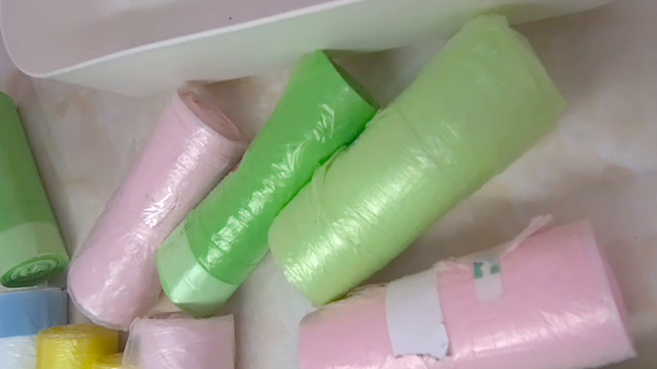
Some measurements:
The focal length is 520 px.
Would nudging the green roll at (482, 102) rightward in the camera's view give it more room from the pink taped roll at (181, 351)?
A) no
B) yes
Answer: B
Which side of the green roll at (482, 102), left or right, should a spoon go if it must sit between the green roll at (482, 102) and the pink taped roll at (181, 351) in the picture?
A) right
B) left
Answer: B
